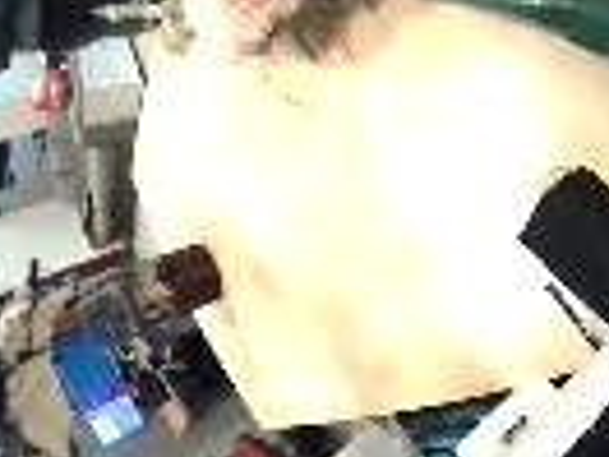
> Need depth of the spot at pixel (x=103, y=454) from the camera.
2115 millimetres
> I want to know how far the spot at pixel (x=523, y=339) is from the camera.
242 millimetres
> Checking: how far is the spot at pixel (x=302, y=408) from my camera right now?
583 millimetres
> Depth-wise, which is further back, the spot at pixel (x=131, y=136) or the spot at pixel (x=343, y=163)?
the spot at pixel (x=131, y=136)
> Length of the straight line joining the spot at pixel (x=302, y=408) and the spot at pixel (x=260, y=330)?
160 millimetres
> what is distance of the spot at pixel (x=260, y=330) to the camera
599 millimetres
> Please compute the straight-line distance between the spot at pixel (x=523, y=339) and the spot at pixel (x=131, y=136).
3446 millimetres
